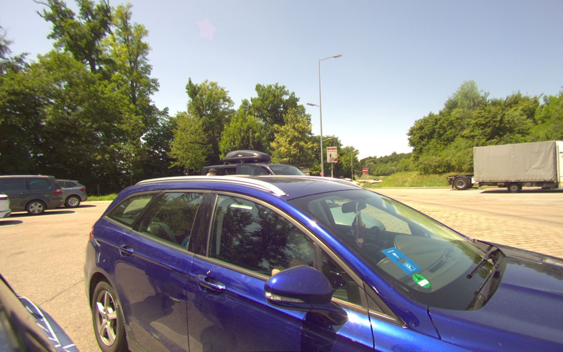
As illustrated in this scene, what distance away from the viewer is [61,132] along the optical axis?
25639 millimetres

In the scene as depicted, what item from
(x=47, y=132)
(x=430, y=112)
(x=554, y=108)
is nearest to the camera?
(x=47, y=132)

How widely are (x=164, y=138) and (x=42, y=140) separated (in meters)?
15.2

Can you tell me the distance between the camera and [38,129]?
2274 cm

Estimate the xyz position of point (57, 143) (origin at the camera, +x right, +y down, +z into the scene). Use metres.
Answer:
(-18.32, -2.52, 24.44)

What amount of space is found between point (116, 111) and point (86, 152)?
6252 millimetres

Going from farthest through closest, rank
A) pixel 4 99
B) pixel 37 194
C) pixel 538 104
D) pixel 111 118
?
pixel 538 104 > pixel 111 118 > pixel 4 99 > pixel 37 194

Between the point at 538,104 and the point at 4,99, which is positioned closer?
the point at 4,99

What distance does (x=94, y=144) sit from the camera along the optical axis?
26003 mm

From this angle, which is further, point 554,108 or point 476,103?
point 476,103

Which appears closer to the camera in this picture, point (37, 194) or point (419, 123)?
point (37, 194)

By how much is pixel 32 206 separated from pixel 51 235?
20.3 ft

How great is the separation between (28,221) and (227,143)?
25407 millimetres

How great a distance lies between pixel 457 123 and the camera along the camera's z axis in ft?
153

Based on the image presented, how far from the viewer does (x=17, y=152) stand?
2136 centimetres

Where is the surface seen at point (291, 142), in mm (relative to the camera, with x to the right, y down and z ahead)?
(1183, -2717, 24965)

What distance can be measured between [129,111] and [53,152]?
26.3 ft

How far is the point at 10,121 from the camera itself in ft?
68.6

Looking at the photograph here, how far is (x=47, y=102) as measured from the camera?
87.7 feet

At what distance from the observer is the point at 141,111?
35.5 m

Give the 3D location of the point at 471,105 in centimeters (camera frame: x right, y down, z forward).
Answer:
(2832, -977, 4253)

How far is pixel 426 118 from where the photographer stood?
48.5 m

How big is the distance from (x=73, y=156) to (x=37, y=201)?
13878 mm
